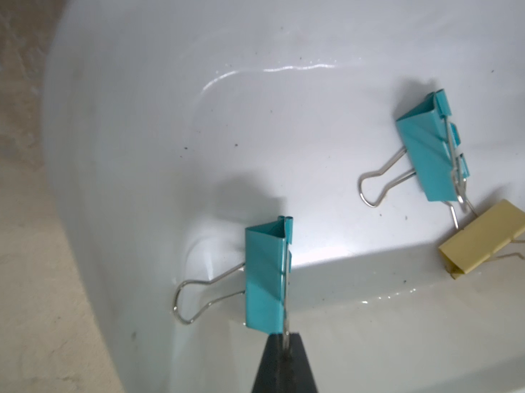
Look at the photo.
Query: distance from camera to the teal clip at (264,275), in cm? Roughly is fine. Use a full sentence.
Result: The teal clip at (264,275) sits 12 cm from the camera.
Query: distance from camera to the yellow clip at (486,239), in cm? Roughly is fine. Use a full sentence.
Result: The yellow clip at (486,239) sits 15 cm from the camera.
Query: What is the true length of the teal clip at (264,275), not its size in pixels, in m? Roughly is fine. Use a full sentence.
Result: Judging from the image, the teal clip at (264,275) is about 0.05 m long.
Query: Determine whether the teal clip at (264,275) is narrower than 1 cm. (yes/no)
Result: no
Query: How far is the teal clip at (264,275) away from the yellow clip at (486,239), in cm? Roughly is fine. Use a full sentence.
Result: Going straight from the teal clip at (264,275) to the yellow clip at (486,239) covers 14 cm.
